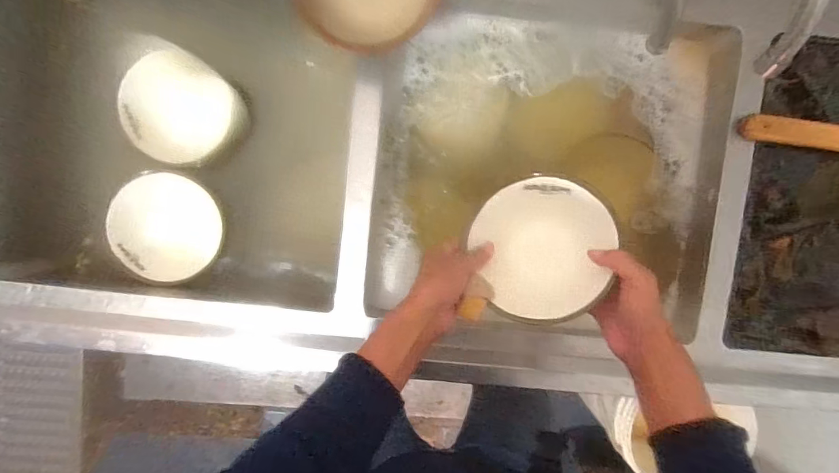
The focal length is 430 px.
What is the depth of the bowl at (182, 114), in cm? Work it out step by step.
Opposite edges: (117, 108), (247, 108)
Physical size ≈ 23.6 cm
Size in pixels = 247 - 117 = 130 px
Distance = focal length × physical size / size in pixels = 430 × 23.6 / 130 = 78.1 cm
